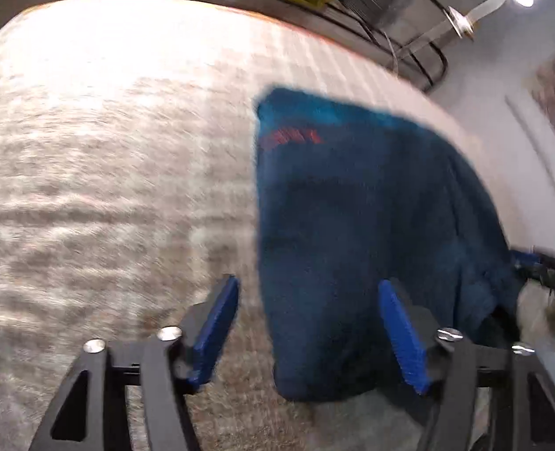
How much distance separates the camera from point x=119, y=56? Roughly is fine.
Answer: About 21 cm.
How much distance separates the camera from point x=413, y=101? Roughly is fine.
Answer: About 47 cm.
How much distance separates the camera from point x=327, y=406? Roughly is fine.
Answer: About 16 cm.
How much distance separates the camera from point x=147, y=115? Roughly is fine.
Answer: About 20 cm.
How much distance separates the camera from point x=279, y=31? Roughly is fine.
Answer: About 34 cm.
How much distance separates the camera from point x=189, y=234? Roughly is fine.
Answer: About 18 cm.
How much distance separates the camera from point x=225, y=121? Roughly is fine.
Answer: About 23 cm.
